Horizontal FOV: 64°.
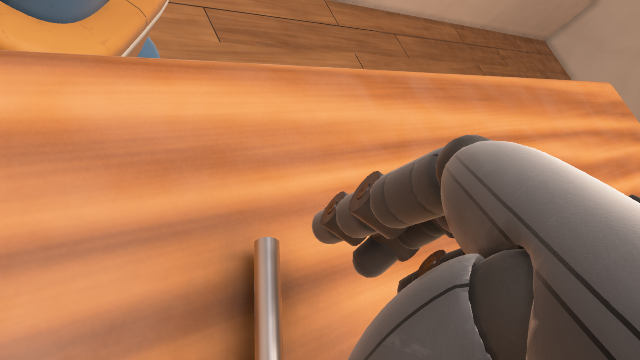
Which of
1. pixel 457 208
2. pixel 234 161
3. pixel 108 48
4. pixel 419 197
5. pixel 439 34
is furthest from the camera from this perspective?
pixel 439 34

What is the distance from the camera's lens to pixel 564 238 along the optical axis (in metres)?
0.078

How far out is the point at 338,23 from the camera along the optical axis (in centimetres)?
205.3

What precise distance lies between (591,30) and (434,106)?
364.2 centimetres

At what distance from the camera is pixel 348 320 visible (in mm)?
261

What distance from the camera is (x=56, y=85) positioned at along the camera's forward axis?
23.1 centimetres

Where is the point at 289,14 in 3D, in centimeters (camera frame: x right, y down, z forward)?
(-11.1, -60.1, 187.2)

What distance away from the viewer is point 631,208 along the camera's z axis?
0.082 m

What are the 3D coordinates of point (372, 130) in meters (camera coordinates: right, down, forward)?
(0.037, -0.035, 0.363)

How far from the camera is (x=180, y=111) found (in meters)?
0.267

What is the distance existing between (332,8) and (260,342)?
2029 millimetres

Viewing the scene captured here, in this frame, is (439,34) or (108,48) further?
(439,34)

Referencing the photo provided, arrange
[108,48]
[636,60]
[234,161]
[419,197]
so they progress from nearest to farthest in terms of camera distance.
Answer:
[419,197]
[234,161]
[108,48]
[636,60]

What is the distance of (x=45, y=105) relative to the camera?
8.78 inches

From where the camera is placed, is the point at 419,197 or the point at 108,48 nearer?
the point at 419,197

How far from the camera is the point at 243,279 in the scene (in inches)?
9.33

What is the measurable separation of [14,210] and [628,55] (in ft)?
12.795

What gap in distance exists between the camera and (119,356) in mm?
189

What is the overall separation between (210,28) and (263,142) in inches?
54.42

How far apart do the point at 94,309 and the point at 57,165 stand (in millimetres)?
63

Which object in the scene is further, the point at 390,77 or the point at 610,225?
the point at 390,77

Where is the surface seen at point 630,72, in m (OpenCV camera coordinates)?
(2.026, -0.701, 3.362)

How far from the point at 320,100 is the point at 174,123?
0.377 feet
